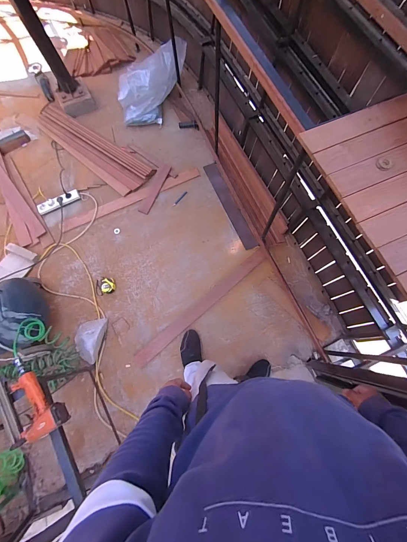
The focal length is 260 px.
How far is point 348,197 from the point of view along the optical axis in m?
0.570

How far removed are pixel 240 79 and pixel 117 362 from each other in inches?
63.22

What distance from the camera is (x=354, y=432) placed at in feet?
0.941

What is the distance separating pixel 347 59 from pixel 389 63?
0.183 metres

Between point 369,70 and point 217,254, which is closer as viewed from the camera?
point 369,70

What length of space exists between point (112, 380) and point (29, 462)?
0.435 meters

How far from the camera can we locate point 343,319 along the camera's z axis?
1.291 metres

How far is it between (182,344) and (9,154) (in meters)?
1.607

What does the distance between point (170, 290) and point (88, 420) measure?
681 millimetres

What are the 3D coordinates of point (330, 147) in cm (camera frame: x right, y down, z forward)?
(30.7, -29.9, 60.7)

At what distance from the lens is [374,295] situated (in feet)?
3.565

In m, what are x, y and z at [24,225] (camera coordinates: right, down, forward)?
(-1.001, -0.263, 1.494)

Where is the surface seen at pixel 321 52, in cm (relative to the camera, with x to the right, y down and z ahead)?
(45.5, -84.7, 94.8)

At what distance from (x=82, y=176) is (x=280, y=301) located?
4.413 feet

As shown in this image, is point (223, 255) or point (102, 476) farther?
point (223, 255)

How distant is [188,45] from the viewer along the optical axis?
1.570m

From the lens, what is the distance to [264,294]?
4.442ft

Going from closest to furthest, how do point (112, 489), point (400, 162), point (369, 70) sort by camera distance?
point (112, 489) → point (400, 162) → point (369, 70)

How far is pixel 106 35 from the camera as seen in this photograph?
184.7 centimetres

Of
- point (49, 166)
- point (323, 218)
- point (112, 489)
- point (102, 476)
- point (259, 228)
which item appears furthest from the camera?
point (49, 166)

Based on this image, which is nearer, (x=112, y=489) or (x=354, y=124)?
(x=112, y=489)

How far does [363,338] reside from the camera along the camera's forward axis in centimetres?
122.5

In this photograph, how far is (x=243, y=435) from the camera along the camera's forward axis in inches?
11.45
